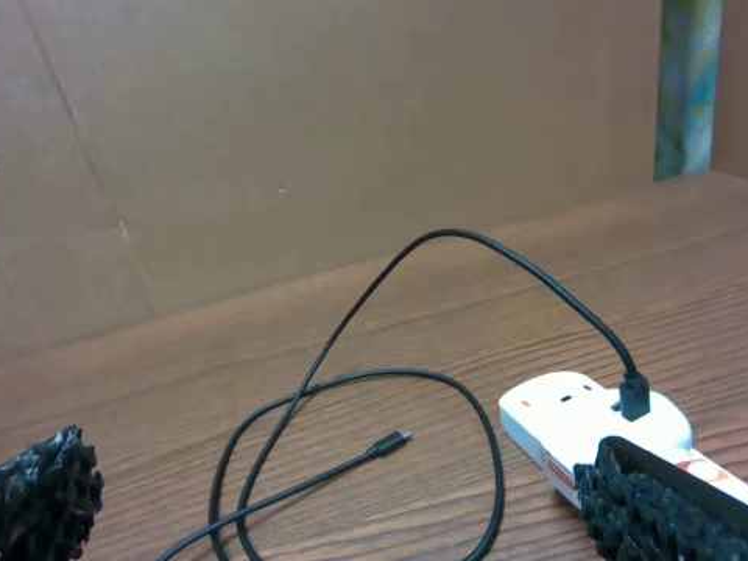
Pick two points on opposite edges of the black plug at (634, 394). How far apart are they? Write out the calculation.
Real size ~ 2.2 cm
Endpoints: (634, 376), (634, 419)
Apparent size = 419 - 376 = 43 px
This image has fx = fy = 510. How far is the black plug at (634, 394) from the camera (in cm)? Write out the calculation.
Depth = focal length * real size / apparent size = 510 * 2.2 / 43 = 26.1 cm
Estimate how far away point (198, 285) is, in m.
0.624
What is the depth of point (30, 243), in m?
0.579
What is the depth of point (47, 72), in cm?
51.5
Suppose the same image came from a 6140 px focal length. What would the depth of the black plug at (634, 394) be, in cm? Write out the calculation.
Depth = focal length * real size / apparent size = 6140 * 2.2 / 43 = 314.1 cm
